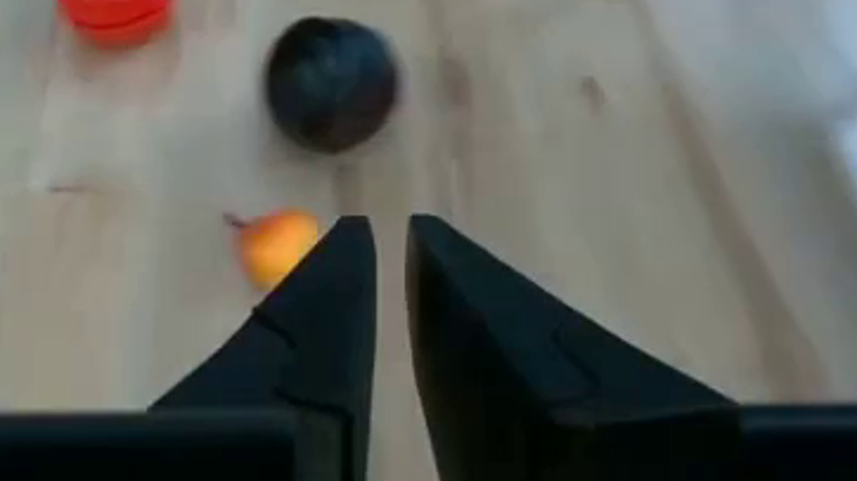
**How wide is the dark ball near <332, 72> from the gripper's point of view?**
About 5.4 cm.

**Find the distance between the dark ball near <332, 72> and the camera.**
About 30.7 cm.

